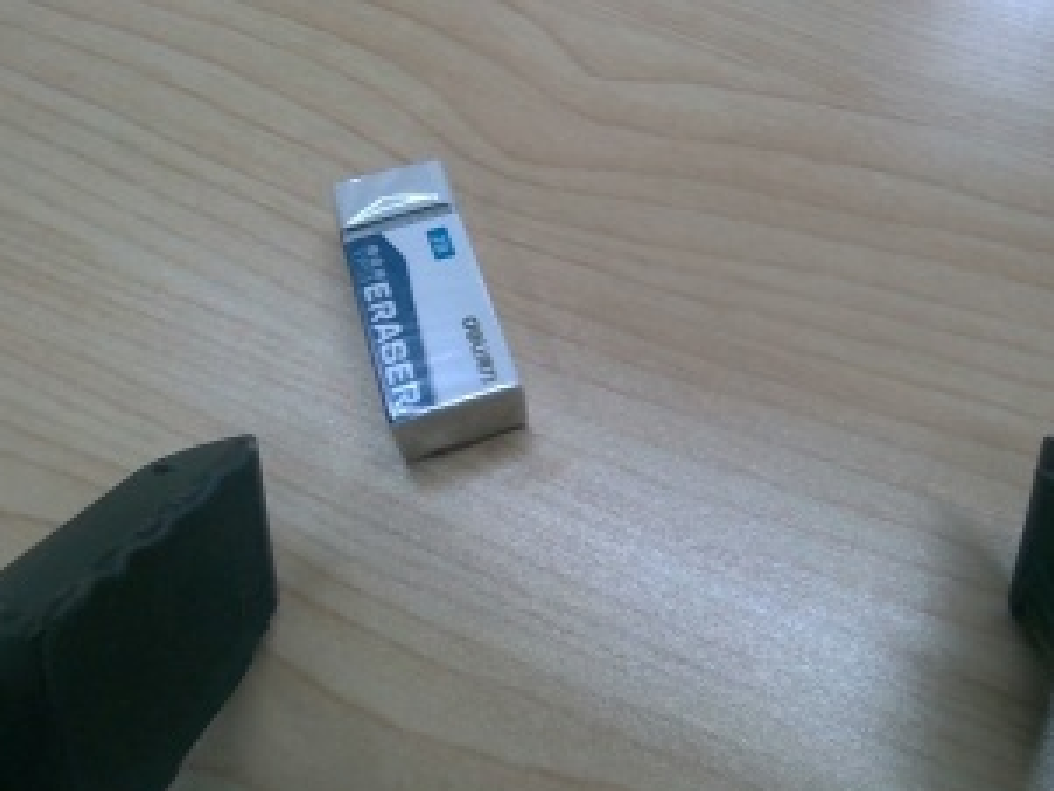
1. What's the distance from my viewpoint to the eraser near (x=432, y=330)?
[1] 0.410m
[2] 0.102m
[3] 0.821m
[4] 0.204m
2
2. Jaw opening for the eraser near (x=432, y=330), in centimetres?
1.7cm
